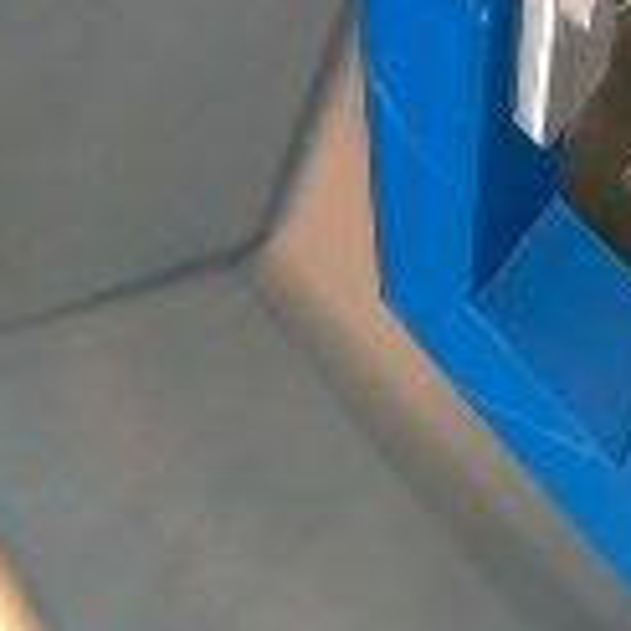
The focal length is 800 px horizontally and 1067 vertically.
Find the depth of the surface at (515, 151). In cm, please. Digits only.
14.8
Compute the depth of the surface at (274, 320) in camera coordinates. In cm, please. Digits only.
55.7
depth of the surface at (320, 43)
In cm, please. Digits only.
49.6
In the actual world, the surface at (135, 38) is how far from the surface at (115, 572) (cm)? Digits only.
23.9
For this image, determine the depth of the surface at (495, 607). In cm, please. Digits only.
47.7
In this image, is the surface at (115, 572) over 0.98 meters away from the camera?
no
